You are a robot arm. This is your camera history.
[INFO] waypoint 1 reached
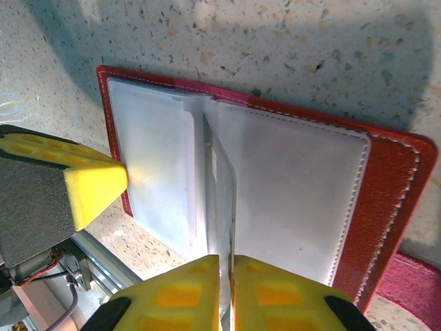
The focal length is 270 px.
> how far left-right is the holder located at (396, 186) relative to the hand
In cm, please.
4.7 to the right
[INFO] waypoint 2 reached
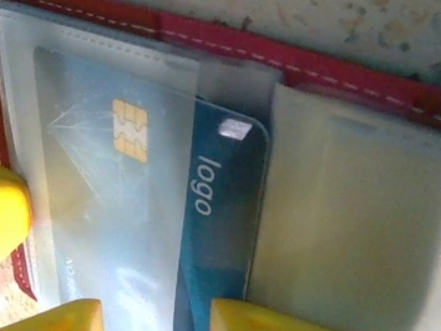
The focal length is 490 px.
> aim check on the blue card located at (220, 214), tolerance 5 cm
yep
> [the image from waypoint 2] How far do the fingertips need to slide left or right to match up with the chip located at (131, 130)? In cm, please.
0.5 to the left
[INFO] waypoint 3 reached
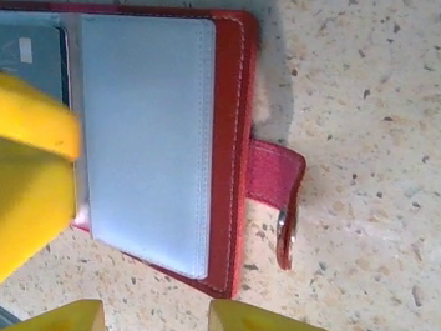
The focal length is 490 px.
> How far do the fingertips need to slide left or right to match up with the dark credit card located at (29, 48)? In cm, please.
5.5 to the left
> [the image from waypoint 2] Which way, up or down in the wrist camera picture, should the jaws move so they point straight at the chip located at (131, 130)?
up
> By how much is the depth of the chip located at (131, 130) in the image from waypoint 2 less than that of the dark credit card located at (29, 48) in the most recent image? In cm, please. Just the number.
12.3
